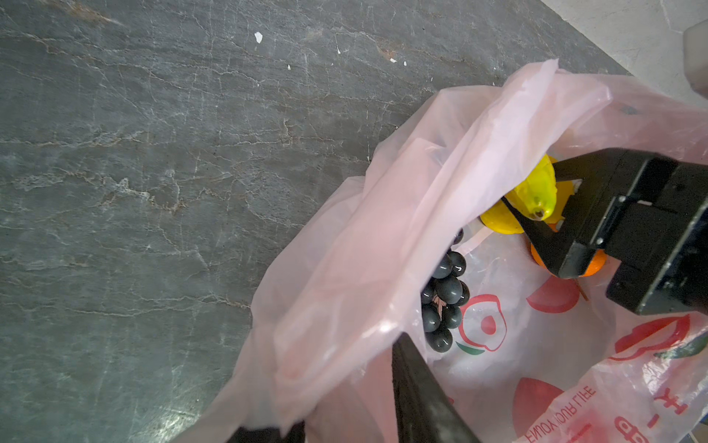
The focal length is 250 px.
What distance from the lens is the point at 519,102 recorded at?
0.334ft

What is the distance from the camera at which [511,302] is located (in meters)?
0.229

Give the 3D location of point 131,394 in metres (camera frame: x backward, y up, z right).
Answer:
(-0.134, -0.092, -0.121)

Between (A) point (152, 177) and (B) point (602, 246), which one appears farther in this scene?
(A) point (152, 177)

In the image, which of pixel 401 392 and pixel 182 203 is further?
pixel 182 203

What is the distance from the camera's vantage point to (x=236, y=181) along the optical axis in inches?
7.02

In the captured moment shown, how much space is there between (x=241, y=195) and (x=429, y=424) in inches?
6.52

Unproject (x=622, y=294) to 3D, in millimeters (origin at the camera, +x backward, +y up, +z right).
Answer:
(-124, -38, 134)

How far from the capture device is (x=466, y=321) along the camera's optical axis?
21.2cm

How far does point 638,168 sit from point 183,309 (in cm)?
25.2

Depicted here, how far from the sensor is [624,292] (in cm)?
12.3

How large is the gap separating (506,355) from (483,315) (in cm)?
3.6

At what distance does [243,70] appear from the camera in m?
0.200

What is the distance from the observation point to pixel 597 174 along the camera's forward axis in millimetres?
127

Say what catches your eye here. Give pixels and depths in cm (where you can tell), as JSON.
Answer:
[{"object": "lemon", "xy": [498, 224], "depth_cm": 19.8}, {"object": "orange", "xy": [596, 267]}, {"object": "grapes", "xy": [444, 295], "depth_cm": 18.1}, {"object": "banana", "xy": [537, 178]}, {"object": "bag", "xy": [382, 268]}]

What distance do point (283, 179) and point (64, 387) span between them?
0.156 metres

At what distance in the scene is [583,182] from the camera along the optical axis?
0.132 metres

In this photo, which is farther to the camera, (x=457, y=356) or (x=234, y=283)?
(x=457, y=356)
